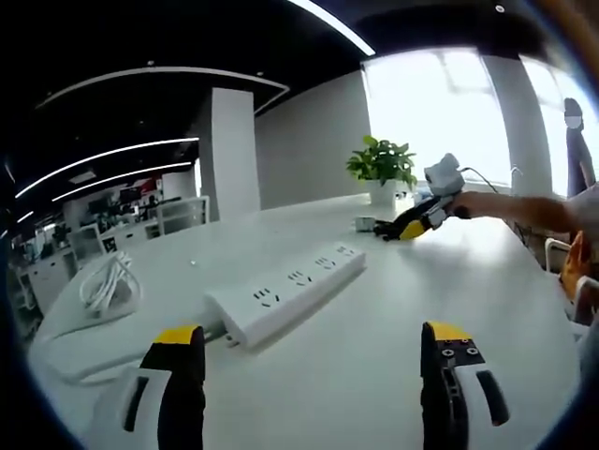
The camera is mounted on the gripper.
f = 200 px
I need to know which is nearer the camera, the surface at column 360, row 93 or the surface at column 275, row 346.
the surface at column 275, row 346
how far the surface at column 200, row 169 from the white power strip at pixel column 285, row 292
roughly 124.4 inches
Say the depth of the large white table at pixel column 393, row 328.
roughly 5.8 inches
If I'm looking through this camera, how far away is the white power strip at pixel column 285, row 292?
roughly 7.1 inches
